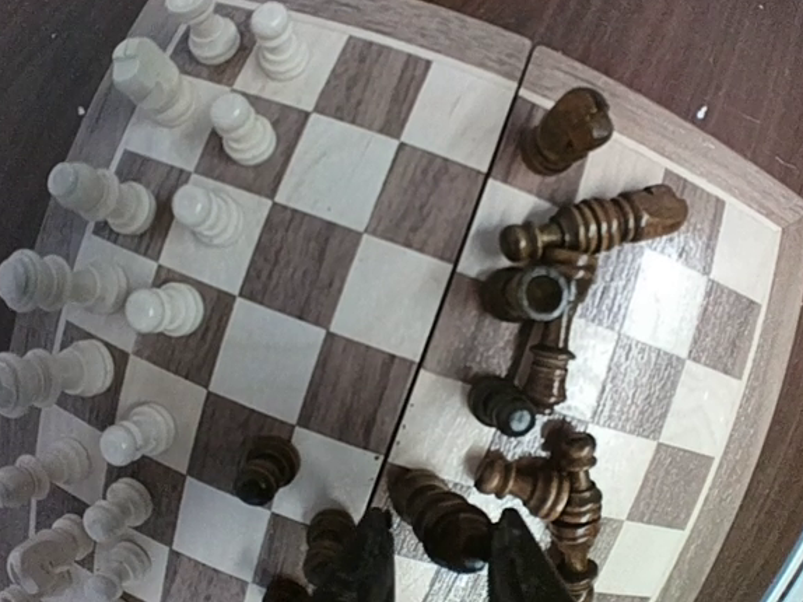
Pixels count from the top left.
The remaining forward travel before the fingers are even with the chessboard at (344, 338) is 0.054 m.
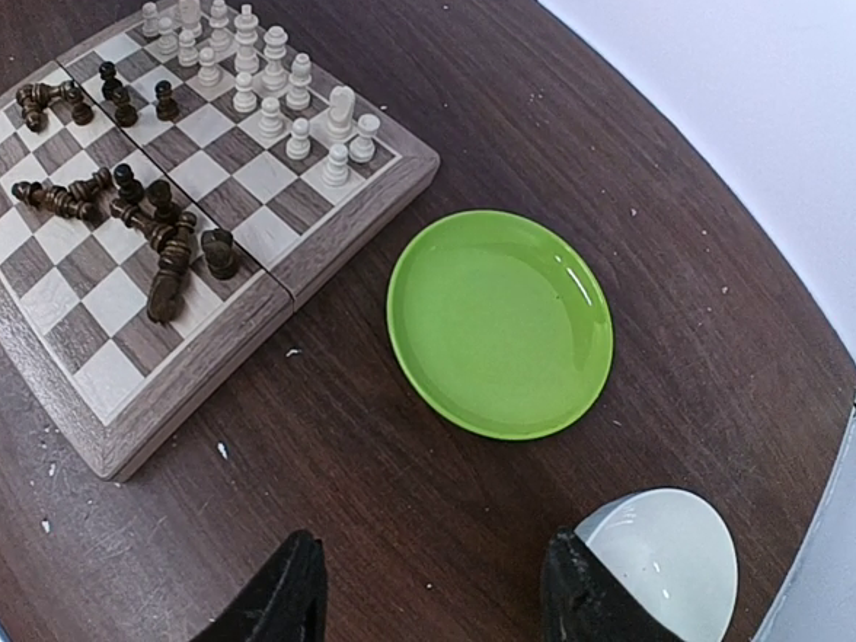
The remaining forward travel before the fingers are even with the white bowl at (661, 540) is 0.095 m.
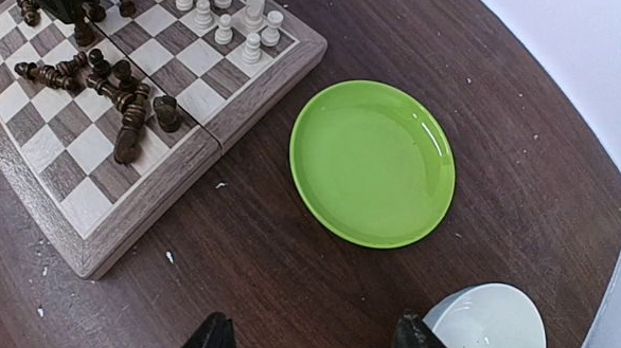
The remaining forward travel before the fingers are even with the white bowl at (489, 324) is 0.090 m.
